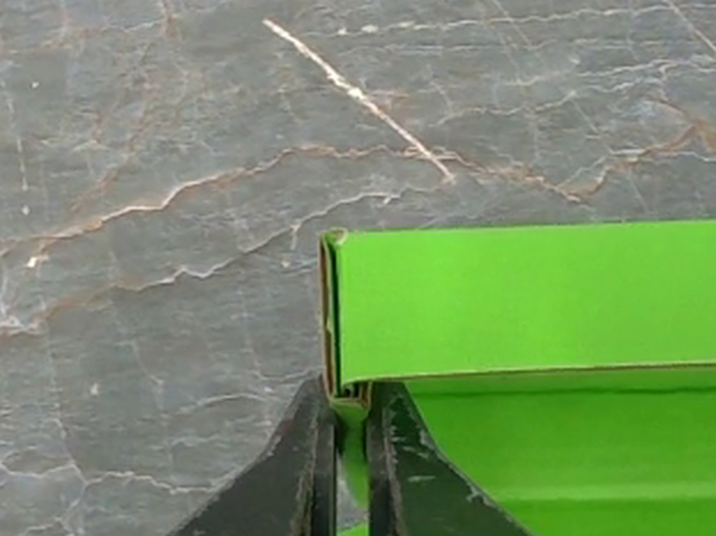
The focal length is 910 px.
Compare the depth of the spot at pixel column 282, row 185 and the spot at pixel column 362, row 247; which is closer to the camera?
The nearer one is the spot at pixel column 362, row 247.
For this image, is the spot at pixel column 622, row 72 less than 10 centimetres away from the camera? Return a boolean.
false
The spot at pixel column 636, row 277 is how far from the camera?
The camera is 11.7 centimetres from the spot at pixel column 636, row 277.
how much behind the spot at pixel column 579, row 454 is the spot at pixel column 100, row 51
5.9 centimetres, approximately.
